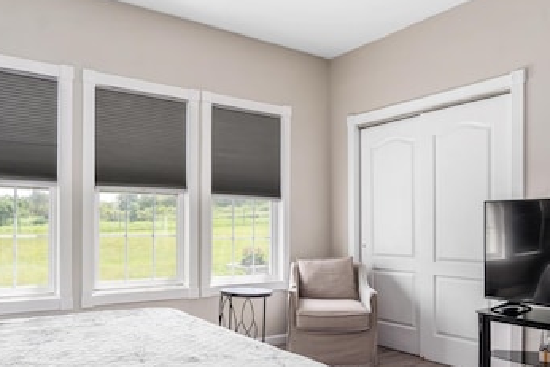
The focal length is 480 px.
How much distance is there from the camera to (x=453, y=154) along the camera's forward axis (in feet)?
13.3

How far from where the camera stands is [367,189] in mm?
4811

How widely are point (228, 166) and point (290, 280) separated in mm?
1242

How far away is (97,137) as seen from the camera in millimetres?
3728

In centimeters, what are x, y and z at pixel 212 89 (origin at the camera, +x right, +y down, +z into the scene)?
(-57, -82, 438)

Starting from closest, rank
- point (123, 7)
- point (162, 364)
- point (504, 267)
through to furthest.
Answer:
point (162, 364), point (504, 267), point (123, 7)

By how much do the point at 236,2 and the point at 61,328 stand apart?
2.91m

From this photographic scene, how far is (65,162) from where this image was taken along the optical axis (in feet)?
11.7

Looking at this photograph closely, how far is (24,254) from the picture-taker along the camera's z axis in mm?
3456

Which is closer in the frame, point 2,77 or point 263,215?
point 2,77

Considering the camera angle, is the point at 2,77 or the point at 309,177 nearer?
the point at 2,77

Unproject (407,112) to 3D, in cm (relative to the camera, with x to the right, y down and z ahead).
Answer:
(117, -62, 442)

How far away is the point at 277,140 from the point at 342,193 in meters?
0.87

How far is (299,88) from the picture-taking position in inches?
197

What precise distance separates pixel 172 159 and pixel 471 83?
2.49 meters

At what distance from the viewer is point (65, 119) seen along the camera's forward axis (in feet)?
11.8

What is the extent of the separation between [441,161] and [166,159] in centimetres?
232

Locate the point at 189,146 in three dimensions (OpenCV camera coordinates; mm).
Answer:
(-743, -308, 4219)

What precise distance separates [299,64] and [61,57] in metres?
2.33

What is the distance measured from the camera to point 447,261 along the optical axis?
405 centimetres

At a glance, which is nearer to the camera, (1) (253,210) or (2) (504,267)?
(2) (504,267)

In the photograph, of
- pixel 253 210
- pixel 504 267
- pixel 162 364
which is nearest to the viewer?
pixel 162 364

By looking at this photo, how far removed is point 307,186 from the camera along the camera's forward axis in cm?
498
